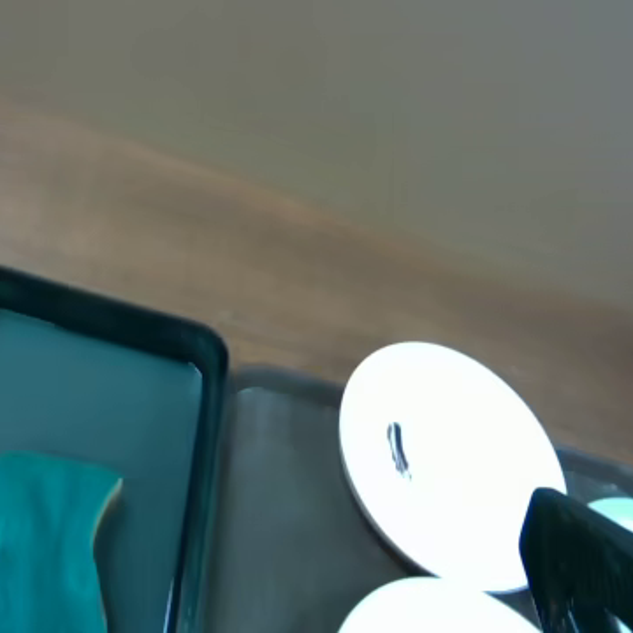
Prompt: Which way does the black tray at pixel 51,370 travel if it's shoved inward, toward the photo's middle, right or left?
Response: right

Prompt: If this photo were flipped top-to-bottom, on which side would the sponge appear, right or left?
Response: left

